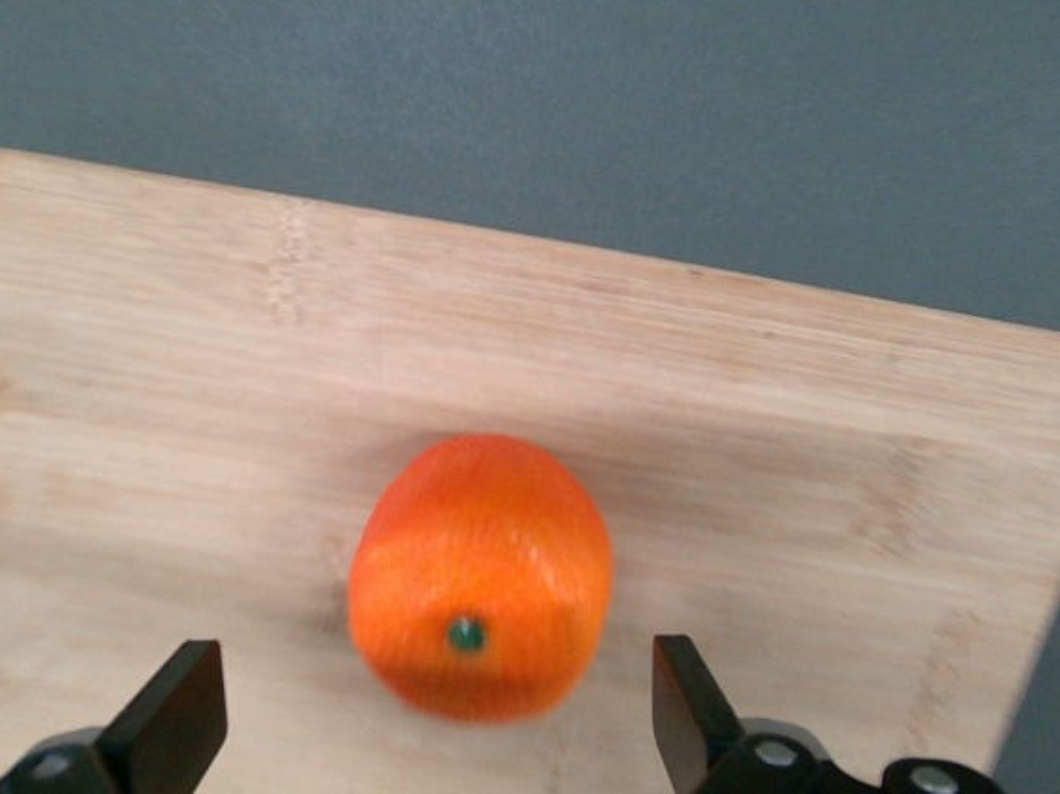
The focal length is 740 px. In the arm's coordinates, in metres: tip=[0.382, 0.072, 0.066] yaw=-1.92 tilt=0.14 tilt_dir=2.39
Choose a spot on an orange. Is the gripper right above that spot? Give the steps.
Orange: at (478, 590)
Spot straight below the gripper: (444, 669)
Error right in the image ≈ 0.008 m
Error up in the image ≈ 0.021 m
Image right, in the arm's axes = (cos(yaw), sin(yaw)) = (cos(-1.92), sin(-1.92)) = (-0.342, -0.940)
Image up, in the arm's axes = (-sin(yaw), cos(yaw)) = (0.940, -0.342)
Move = error right · image right + error up · image up = 0.008 · (-0.342, -0.940) + 0.021 · (0.940, -0.342) = (0.017, -0.015) m
Goal = tip + move = (0.382, 0.072) + (0.017, -0.015) = (0.399, 0.057) m
Distance to move = √(0.017² + (-0.015)²) = 0.023 m
Lined up (within 0.02 m)? 0.023 ≥ 0.02, so no
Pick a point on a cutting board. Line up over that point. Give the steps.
Cutting board: at (837, 484)
Spot straight below the gripper: (444, 669)
Error right in the image ≈ 0.109 m
Error up in the image ≈ 0.028 m
Image right, in the arm's axes = (cos(yaw), sin(yaw)) = (cos(-1.92), sin(-1.92)) = (-0.342, -0.940)
Image up, in the arm's axes = (-sin(yaw), cos(yaw)) = (0.940, -0.342)
Move = error right · image right + error up · image up = 0.109 · (-0.342, -0.940) + 0.028 · (0.940, -0.342) = (-0.011, -0.112) m
Goal = tip + move = (0.382, 0.072) + (-0.011, -0.112) = (0.371, -0.040) m
Distance to move = √((-0.011)² + (-0.112)²) = 0.113 m
Lined up already (within 0.02 m)? 0.113 ≥ 0.02, so no
